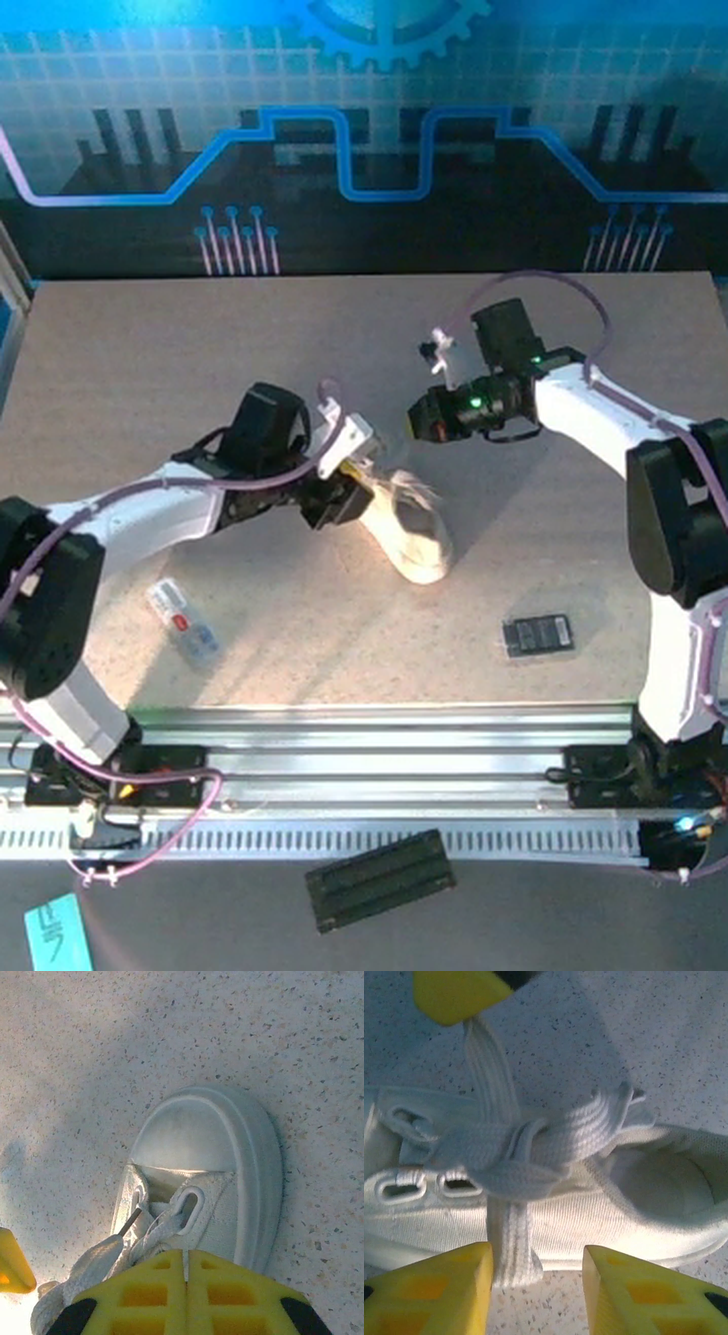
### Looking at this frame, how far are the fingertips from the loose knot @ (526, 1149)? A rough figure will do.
I estimate 4 cm.

